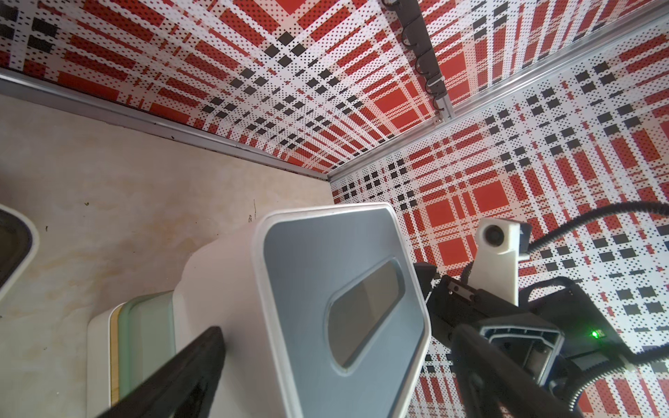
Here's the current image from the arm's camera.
Work out how far the surface at (443, 106) is from the surface at (163, 231).
681 millimeters
In this picture, how far from the camera is the surface at (93, 330)?
274 millimeters
The surface at (153, 312) is less than 300 millimeters from camera, true? True or false?
true
Depth reading at the surface at (161, 350)?
207 millimeters
